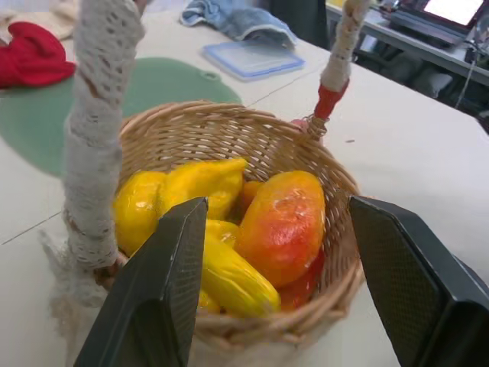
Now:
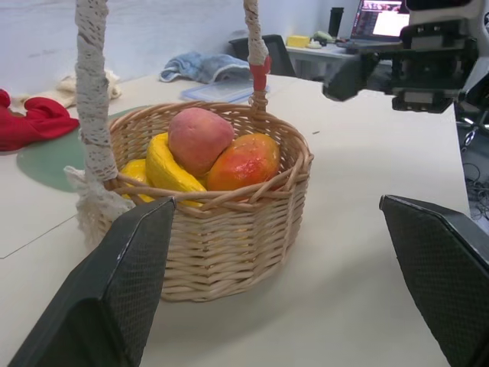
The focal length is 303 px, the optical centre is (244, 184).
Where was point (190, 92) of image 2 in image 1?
[214, 50]
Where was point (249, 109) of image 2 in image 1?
[299, 133]
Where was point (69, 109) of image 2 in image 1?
[65, 43]
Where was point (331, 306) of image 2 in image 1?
out of view
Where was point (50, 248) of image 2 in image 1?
[18, 263]
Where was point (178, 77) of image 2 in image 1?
[201, 23]
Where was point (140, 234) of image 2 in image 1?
on the gripper
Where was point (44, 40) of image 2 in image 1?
out of view
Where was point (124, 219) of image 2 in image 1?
on the gripper
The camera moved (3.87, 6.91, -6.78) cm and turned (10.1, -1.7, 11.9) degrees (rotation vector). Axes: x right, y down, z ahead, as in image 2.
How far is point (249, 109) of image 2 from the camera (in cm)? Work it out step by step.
In image 1: (299, 133)
Lens distortion: small
Corrected for the turn = (299, 133) rotated by (-10.1, 1.7, -11.9) degrees = (301, 175)
Shift in y = 175 - 109 = 66 px
Pixels from centre = 175 - 184 = -9 px
Depth = (focal length · move down - pixels from centre · move ahead) / shift = (303 · 6.91 - (-9) · (-6.78)) / 66 = (2093.73 - 61.02) / 66 = 2032.71 / 66 = 30.8 cm
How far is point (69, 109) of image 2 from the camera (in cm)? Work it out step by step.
In image 1: (65, 43)
Lens distortion: small
Corrected for the turn = (65, 43) rotated by (-10.1, 1.7, -11.9) degrees = (68, 140)
Shift in y = 140 - 109 = 31 px
Pixels from centre = 140 - 184 = -44 px
Depth = (focal length · move down - pixels from centre · move ahead) / shift = (303 · 6.91 - (-44) · (-6.78)) / 31 = (2093.73 - 298.32) / 31 = 1795.41 / 31 = 57.9 cm
